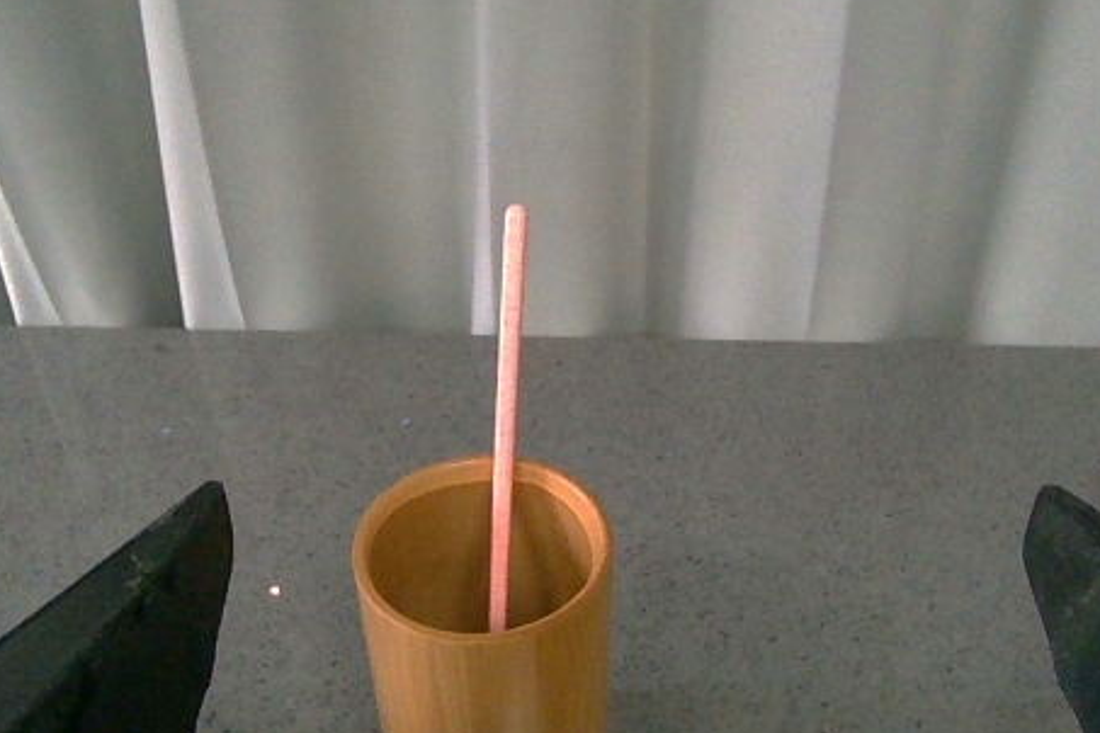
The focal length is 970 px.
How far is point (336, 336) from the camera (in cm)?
67.7
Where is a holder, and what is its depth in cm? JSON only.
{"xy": [482, 654], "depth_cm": 27.9}
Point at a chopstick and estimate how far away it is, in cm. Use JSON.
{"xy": [508, 408], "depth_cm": 33.3}
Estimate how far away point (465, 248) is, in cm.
66.4
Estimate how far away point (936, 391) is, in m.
0.604
